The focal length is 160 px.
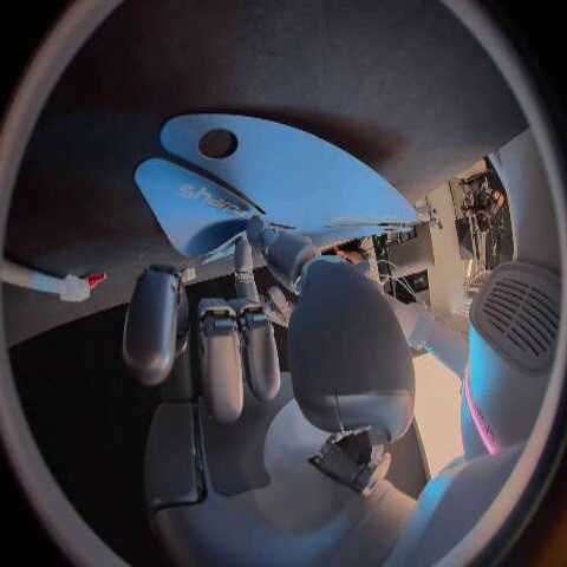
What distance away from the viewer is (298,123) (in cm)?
5.5

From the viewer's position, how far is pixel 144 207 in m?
0.058

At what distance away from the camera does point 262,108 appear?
4.3cm

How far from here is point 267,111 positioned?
0.045 metres

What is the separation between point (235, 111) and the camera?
0.133 feet

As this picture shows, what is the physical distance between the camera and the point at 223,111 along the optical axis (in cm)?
3.9

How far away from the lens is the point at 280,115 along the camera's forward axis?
0.049m

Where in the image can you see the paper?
(295, 165)
